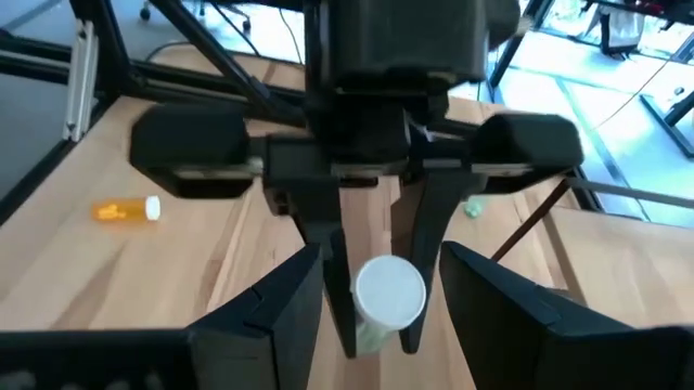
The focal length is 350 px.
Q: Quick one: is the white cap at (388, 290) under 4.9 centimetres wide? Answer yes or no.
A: yes
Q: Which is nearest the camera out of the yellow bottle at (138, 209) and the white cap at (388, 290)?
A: The white cap, it seems.
